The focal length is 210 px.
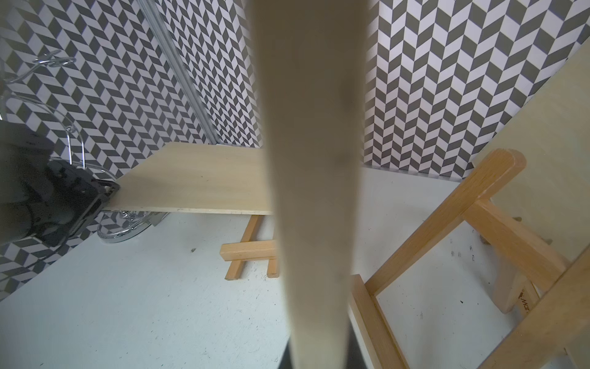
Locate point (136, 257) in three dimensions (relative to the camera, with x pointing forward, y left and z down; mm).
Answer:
(449, 358, 142)

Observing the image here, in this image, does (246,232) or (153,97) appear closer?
(246,232)

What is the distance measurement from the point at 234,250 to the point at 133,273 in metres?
0.228

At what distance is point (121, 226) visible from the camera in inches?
20.41

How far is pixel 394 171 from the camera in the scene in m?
0.564

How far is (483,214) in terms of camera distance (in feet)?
0.551

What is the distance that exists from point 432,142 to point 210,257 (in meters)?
0.545

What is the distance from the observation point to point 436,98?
424mm

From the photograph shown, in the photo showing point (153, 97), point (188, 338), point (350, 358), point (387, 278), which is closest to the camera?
point (350, 358)

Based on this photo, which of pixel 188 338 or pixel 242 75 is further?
pixel 242 75

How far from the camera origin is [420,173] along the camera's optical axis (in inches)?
20.97

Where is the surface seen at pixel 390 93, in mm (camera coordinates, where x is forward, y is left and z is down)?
(451, -196, -191)

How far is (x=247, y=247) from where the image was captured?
1.256ft

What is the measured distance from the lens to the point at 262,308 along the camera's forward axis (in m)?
0.339

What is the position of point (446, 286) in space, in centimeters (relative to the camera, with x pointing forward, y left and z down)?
(32.3, -22.8, 14.3)

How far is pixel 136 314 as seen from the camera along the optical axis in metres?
0.361

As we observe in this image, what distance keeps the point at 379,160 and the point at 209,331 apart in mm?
514

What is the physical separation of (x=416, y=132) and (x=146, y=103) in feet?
2.625

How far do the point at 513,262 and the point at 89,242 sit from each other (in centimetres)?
76.8

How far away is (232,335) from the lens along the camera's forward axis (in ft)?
1.042

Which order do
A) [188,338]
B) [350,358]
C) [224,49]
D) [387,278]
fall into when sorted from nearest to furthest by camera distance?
[350,358] → [387,278] → [188,338] → [224,49]

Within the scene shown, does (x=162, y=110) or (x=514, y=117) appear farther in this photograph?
(x=162, y=110)

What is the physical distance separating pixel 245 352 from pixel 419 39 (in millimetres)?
566
